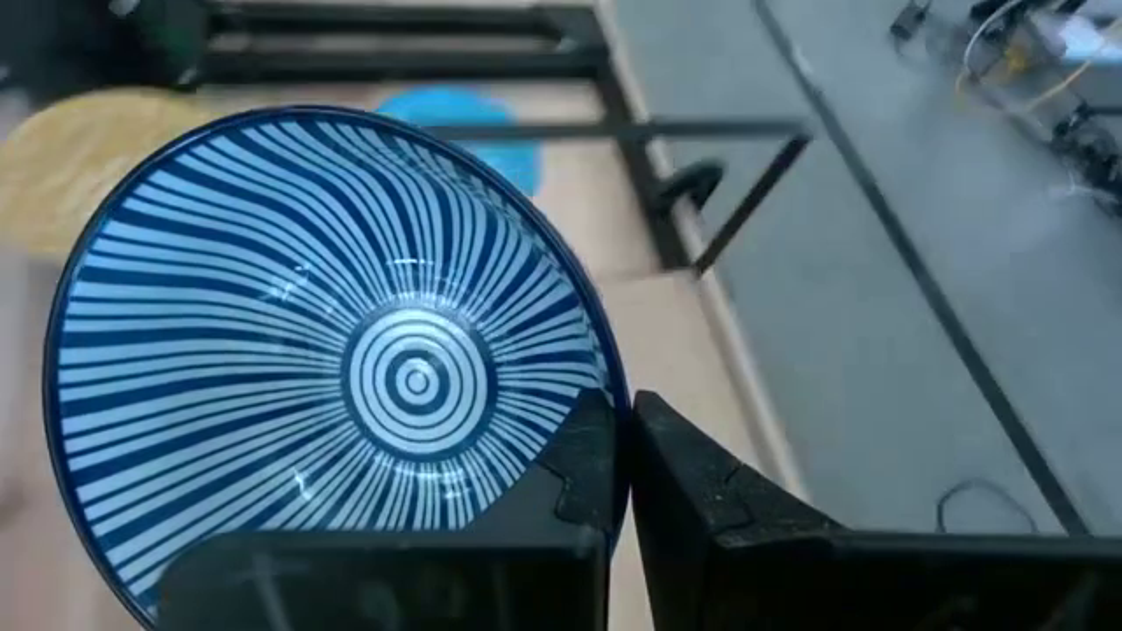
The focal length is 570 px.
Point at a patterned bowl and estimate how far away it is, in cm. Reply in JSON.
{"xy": [328, 335], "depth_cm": 13.6}
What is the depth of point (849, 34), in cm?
222.2
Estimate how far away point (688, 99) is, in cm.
184.5
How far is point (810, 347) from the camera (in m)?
1.51
